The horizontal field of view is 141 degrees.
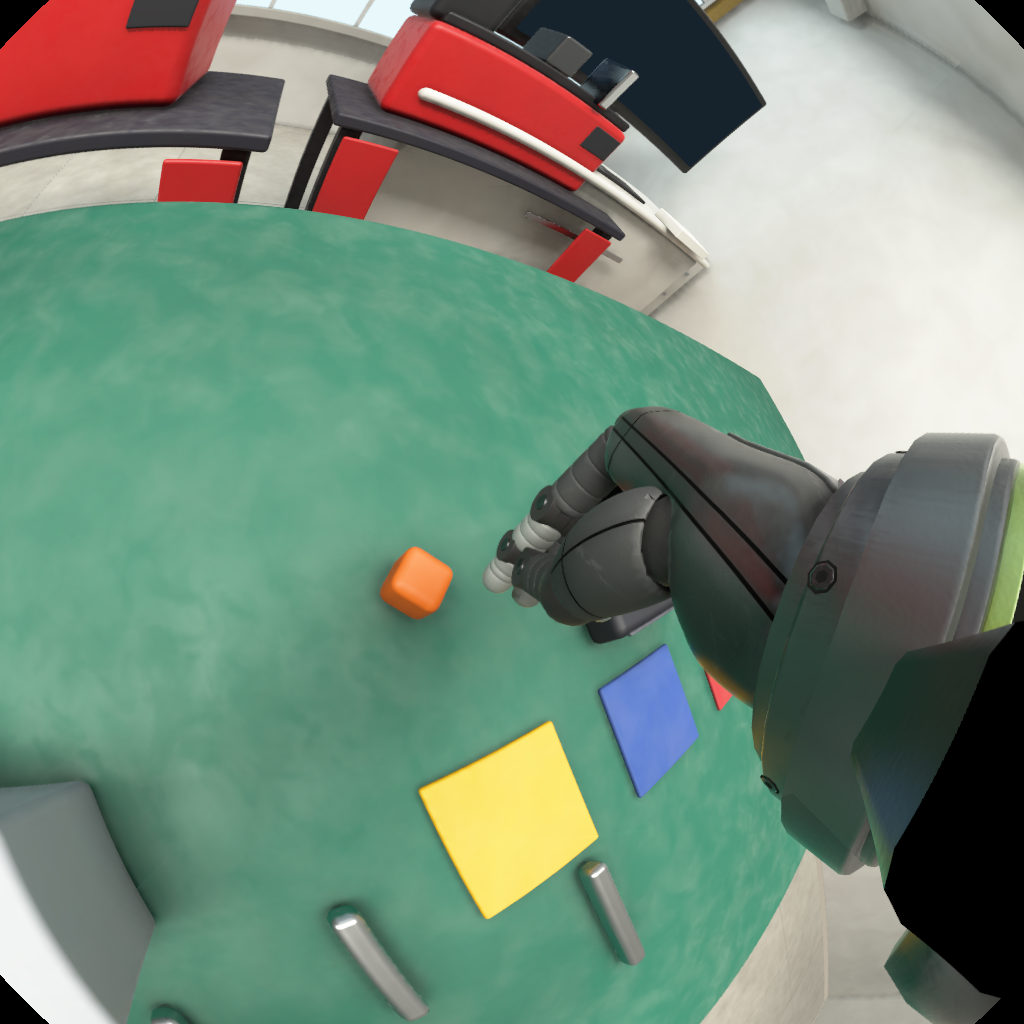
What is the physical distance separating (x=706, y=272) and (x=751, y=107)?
44.65 inches

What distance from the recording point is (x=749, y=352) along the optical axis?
202.8 cm

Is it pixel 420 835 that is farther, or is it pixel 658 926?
pixel 658 926

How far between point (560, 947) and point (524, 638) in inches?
9.17

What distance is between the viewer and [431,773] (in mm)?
194

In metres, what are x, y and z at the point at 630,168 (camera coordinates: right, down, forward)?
(0.894, -2.590, 2.297)

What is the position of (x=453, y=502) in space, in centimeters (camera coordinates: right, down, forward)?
(-4.0, -0.6, 28.2)

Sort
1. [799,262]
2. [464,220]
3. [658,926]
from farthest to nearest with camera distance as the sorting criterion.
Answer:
1. [799,262]
2. [464,220]
3. [658,926]

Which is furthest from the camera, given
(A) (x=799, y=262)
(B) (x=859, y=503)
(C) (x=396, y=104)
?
(A) (x=799, y=262)

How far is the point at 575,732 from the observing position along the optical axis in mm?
257

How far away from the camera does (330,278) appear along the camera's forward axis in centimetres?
30.2

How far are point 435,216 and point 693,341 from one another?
982mm

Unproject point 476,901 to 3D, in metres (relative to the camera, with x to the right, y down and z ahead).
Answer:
(-0.020, 0.221, 0.162)

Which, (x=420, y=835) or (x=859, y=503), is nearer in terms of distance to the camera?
(x=859, y=503)

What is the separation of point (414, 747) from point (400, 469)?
17.3cm

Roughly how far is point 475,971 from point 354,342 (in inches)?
17.49

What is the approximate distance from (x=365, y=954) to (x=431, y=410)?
35.1 centimetres

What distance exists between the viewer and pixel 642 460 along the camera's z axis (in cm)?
9.0

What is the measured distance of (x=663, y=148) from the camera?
4.506 feet

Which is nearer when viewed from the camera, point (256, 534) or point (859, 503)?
point (859, 503)

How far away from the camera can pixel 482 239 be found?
4.435 ft

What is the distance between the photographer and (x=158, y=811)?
10.5cm

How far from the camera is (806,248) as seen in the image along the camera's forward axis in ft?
5.25
